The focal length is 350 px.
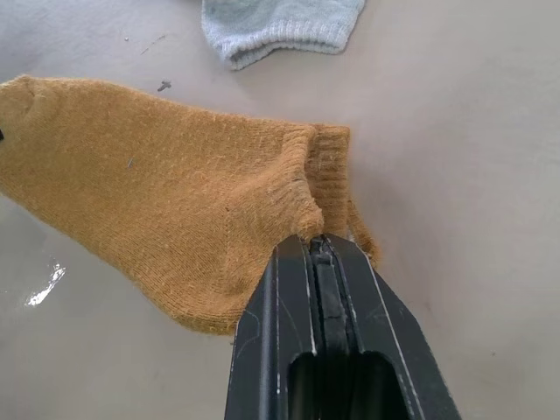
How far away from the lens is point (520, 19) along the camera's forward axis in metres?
0.167

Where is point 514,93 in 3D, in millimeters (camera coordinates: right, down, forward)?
(109, -54, 156)

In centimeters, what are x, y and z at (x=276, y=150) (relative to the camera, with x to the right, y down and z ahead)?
(0.1, -2.2, 12.8)

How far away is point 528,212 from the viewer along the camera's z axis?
0.139 metres

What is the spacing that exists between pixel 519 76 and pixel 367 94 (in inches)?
2.72

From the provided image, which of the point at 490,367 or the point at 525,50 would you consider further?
the point at 525,50

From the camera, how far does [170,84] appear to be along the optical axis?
202 millimetres

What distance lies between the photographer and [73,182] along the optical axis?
0.490 ft

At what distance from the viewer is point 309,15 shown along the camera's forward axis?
0.587 ft

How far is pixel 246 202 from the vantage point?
118 millimetres

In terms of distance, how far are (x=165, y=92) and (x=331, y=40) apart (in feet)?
0.321

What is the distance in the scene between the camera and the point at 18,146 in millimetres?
147

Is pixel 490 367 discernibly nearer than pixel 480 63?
Yes

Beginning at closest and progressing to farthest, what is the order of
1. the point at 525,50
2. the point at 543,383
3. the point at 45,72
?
the point at 543,383
the point at 525,50
the point at 45,72

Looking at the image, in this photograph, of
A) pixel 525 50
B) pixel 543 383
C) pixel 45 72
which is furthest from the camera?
pixel 45 72

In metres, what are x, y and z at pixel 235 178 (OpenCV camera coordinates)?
(-0.015, -0.012, 0.130)

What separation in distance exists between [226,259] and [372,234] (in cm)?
6.6

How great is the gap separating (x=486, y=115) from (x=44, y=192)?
0.200 metres

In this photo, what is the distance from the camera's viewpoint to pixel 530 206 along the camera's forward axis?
0.459 feet

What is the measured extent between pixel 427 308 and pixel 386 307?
8.4 cm

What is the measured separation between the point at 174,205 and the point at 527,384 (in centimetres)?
14.4

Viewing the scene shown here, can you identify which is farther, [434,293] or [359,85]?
[359,85]

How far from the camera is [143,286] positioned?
0.411 feet
